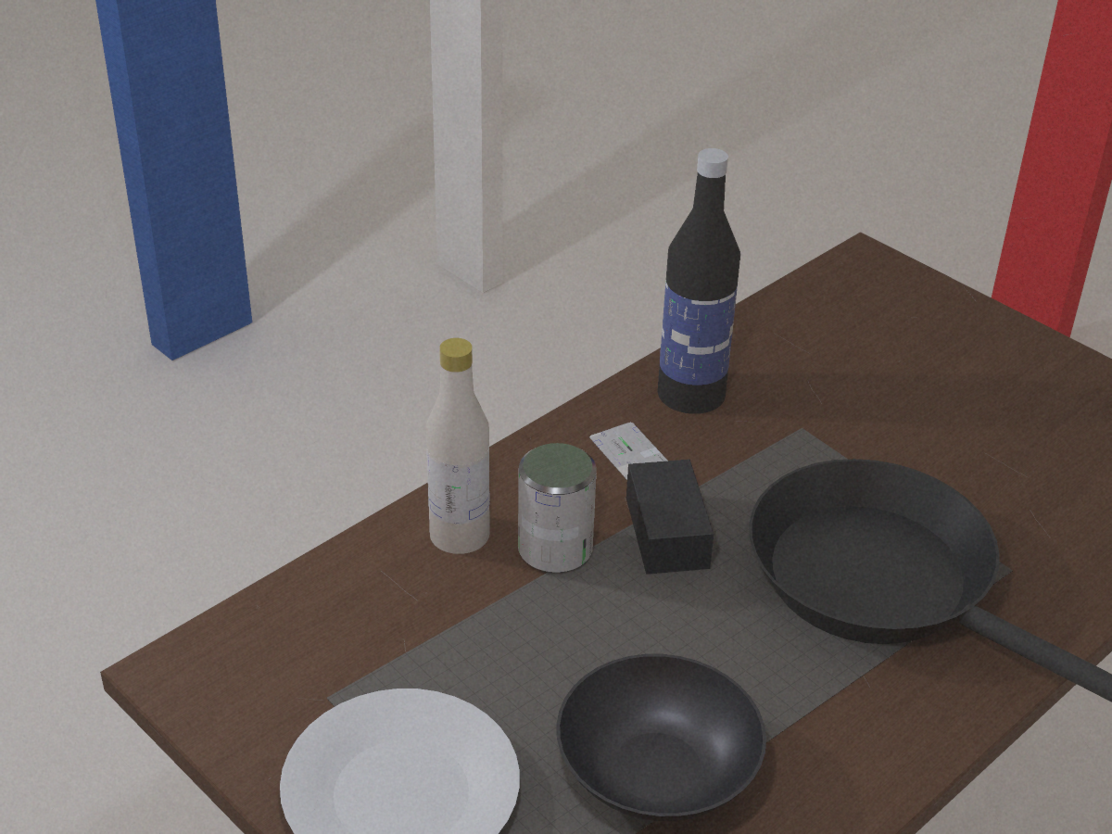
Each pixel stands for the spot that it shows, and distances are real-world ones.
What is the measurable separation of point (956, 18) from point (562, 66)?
1.023 m

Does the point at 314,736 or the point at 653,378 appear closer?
the point at 314,736

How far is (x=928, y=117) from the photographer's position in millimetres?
3693

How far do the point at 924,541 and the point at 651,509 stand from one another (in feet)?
0.917

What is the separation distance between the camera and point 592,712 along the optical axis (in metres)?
1.446

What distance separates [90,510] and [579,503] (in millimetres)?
1303

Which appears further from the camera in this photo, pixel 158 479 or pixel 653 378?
pixel 158 479

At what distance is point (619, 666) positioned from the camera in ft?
4.791

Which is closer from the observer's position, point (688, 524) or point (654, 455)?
point (688, 524)

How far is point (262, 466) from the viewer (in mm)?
2712

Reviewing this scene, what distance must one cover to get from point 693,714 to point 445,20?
1698 mm

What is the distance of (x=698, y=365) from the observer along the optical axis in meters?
1.777

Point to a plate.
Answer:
(400, 768)

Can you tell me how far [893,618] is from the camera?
1572 millimetres

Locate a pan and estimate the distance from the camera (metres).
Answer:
[890,560], 1.635 metres

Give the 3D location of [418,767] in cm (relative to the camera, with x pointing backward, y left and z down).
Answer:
(-142.1, 11.8, 30.1)

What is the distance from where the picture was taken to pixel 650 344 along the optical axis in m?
3.000

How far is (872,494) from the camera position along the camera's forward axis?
169.3 cm

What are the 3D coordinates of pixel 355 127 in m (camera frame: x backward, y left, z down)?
(-3.602, 0.437, -0.630)
